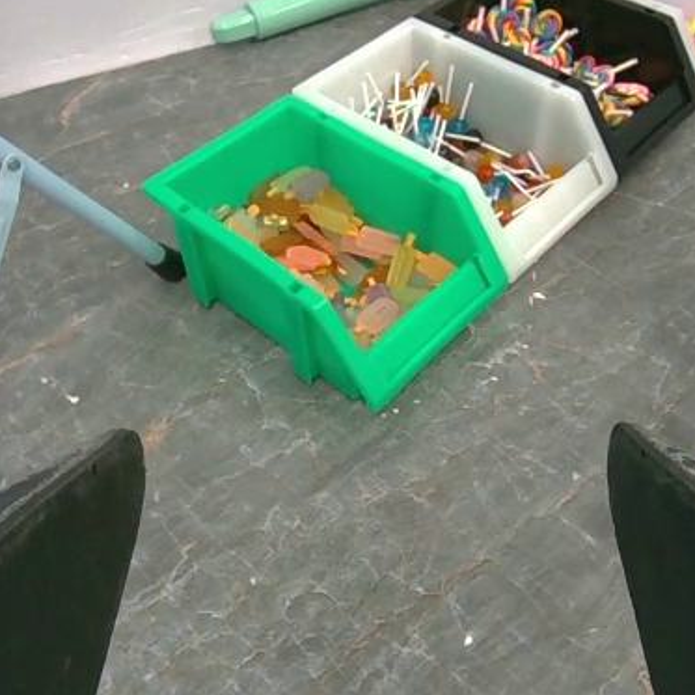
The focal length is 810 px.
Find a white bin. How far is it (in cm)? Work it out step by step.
Position in the image: (524, 109)
Edge pixels: (373, 39), (581, 218)
Span in pixels = √((581 − 373)² + (218 − 39)²) = 274 px
Actual span ≈ 18.7 cm
Distance from the camera = focal length × actual span ÷ span in pixels = 810 × 18.7 ÷ 274 = 55.3 cm
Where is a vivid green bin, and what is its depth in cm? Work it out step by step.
Position in the image: (410, 200)
Edge pixels: (243, 315), (406, 158)
Span in pixels = √((406 − 243)² + (315 − 158)²) = 226 px
Actual span ≈ 13.2 cm
Distance from the camera = focal length × actual span ÷ span in pixels = 810 × 13.2 ÷ 226 = 47.3 cm
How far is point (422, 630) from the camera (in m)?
0.376
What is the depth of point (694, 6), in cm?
66.2
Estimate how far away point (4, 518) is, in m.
0.098
